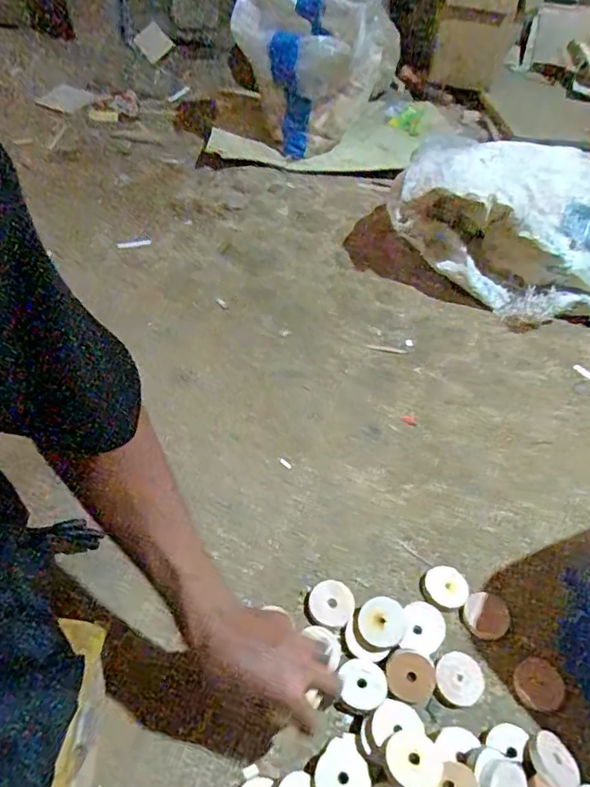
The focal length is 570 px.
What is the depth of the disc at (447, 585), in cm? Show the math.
Opposite edges: (420, 588), (469, 588)
Real size ≈ 5.8 cm
Size in pixels = 469 - 420 = 49 px
Distance from the camera = focal length · real size / size in pixels = 570 · 5.8 / 49 = 67.5 cm
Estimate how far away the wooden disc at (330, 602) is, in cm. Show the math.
Opposite edges: (332, 579), (332, 630)
Real size ≈ 5.8 cm
Size in pixels = 630 - 579 = 51 px
Distance from the camera = focal length · real size / size in pixels = 570 · 5.8 / 51 = 64.8 cm
